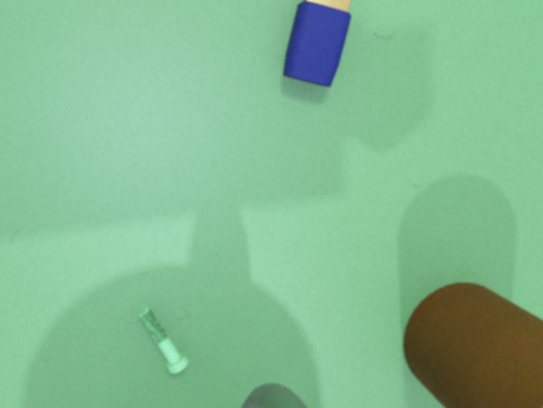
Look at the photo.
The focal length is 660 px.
So how far is the plug at column 320, row 24 from the bolt at column 163, row 341? Measure in millimetres. -> 98 mm
Please report the distance between the lens and the cylinder at column 498, row 370. Measure in millimetres. -> 161 mm
The cylinder at column 498, row 370 is how far from point column 147, row 402? Measure in millimetres. -> 99 mm
